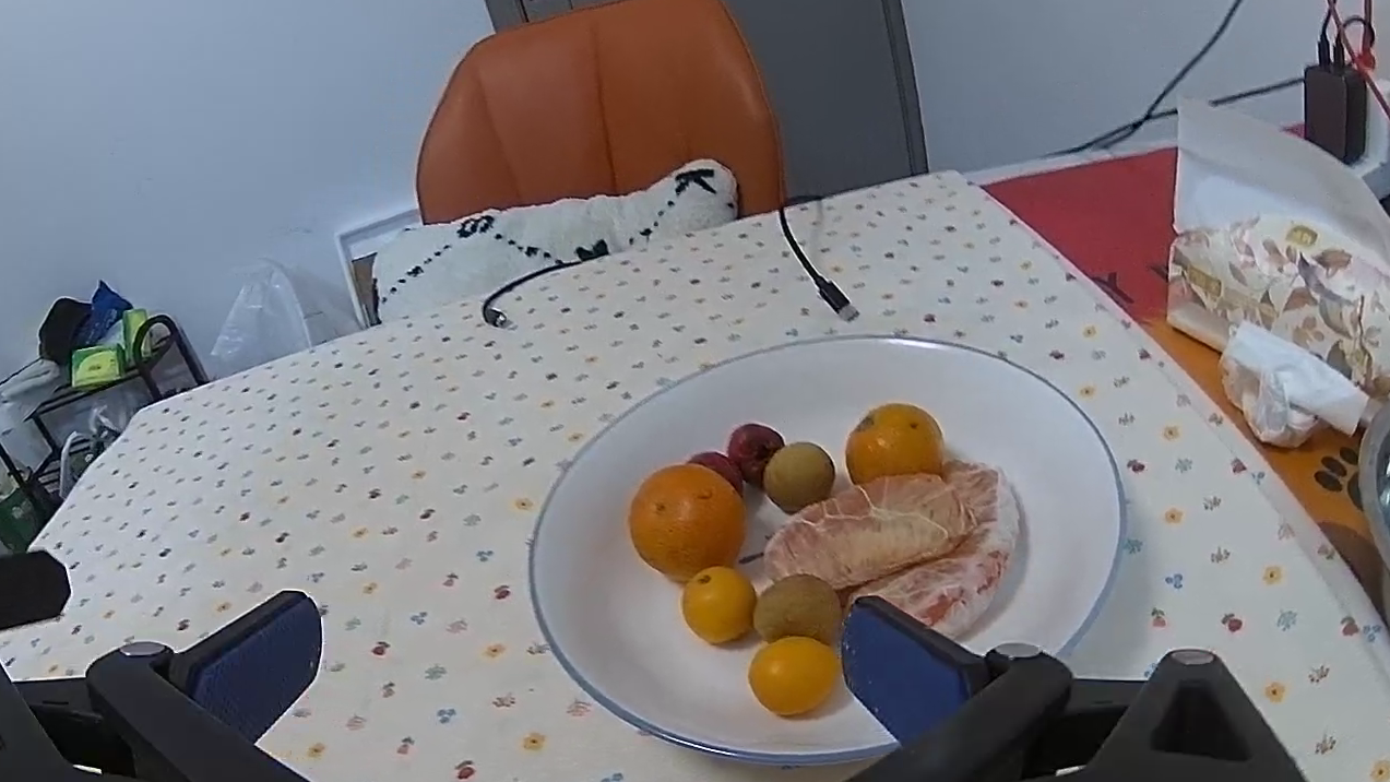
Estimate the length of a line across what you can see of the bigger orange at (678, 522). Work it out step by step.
Real size ~ 4.2 cm
Edge pixels: (632, 539), (741, 501)
Size in the image = sqrt((741 - 632)**2 + (539 - 501)**2) = 115 px
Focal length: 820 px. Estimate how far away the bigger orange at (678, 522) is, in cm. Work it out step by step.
Distance from the camera = focal length * real size / size in the image = 820 * 4.2 / 115 = 29.9 cm
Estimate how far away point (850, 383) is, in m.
0.34
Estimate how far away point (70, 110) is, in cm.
163.0
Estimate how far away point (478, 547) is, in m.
0.36
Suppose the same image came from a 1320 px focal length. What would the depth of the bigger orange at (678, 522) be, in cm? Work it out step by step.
Distance from the camera = focal length * real size / size in the image = 1320 * 4.2 / 115 = 48.2 cm
